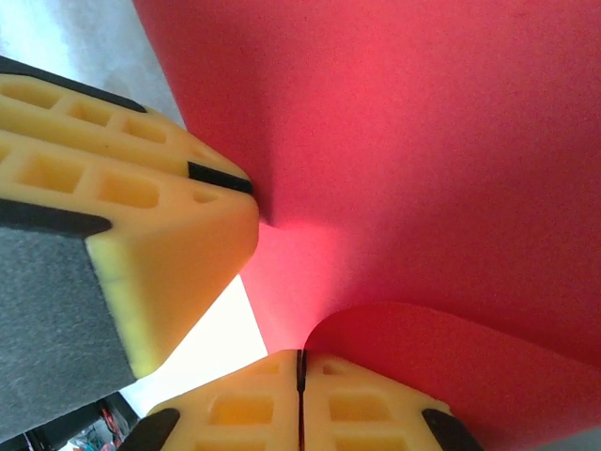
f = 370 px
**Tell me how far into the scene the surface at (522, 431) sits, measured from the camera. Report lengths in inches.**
2.4 inches

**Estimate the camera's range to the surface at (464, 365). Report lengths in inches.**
2.4 inches

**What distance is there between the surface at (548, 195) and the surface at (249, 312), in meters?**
0.093 meters

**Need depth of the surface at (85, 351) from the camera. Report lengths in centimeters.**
6.4 centimeters

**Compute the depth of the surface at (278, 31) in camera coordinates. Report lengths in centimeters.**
6.9 centimeters

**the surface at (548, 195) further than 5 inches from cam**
nope

